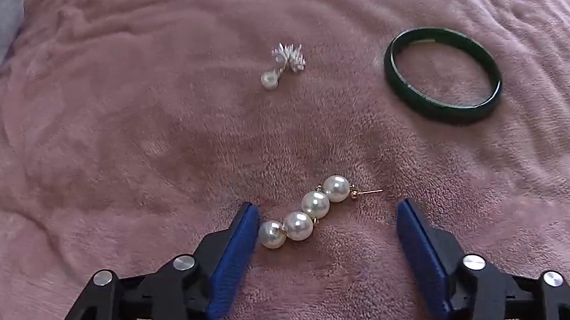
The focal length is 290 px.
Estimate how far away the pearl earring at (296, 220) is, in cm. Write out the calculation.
Actual span ≈ 4.6 cm
Opposite edges: (261, 243), (354, 185)
Span in pixels = √((354 − 261)² + (243 − 185)²) = 110 px
Distance = focal length × actual span ÷ span in pixels = 290 × 4.6 ÷ 110 = 12.1 cm
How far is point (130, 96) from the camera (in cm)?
15.9
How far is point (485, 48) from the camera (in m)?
0.170
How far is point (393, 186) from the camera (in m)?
0.122
